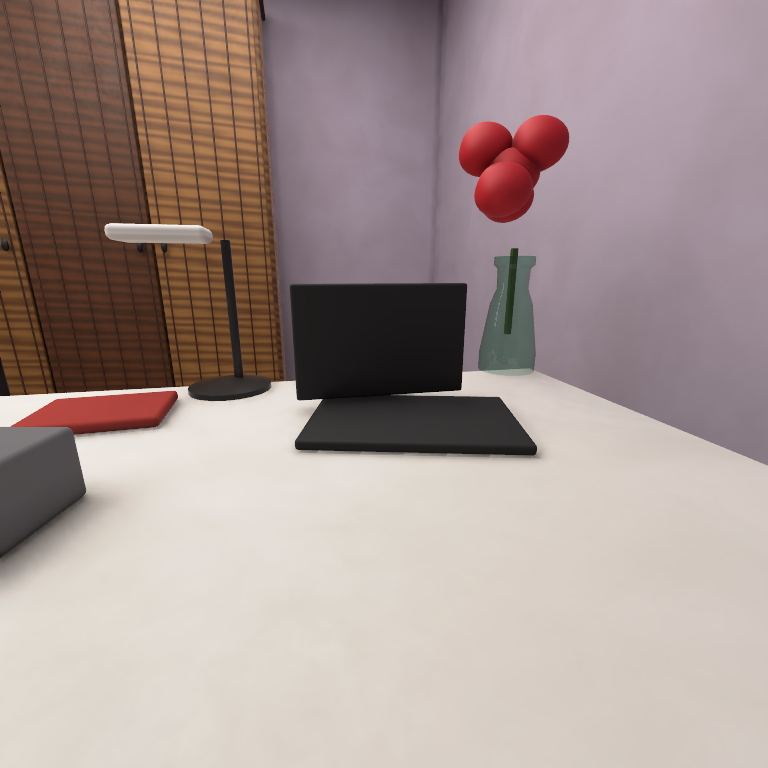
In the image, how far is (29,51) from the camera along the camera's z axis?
1.718m

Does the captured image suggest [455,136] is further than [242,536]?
Yes

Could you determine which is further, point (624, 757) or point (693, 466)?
point (693, 466)

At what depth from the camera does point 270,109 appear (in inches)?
90.59

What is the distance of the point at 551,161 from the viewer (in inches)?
33.67

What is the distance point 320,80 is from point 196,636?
2.835m

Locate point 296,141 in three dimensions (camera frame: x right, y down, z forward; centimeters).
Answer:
(-52.7, -146.1, 237.1)

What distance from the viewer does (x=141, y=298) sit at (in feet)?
6.760

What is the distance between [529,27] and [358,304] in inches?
62.67

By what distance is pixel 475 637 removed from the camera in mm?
289

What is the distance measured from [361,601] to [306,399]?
19.06 inches

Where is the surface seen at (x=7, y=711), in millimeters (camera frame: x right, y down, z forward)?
(-230, 200, 241)

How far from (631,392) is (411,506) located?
0.989 meters

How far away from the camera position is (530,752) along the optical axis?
0.220 meters

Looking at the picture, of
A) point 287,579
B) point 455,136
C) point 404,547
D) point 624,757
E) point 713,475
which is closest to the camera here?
point 624,757

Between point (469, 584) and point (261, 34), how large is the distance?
2.745 meters

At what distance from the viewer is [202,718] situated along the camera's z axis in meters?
0.237

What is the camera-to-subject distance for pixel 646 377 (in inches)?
43.16

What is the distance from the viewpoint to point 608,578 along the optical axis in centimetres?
34.6

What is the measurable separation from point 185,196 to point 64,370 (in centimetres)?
111.4

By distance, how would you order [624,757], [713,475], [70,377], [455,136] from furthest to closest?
[455,136]
[70,377]
[713,475]
[624,757]

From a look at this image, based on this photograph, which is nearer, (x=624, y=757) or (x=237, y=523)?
(x=624, y=757)

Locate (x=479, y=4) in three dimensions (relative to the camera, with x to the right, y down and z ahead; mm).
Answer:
(462, -1838, 1906)
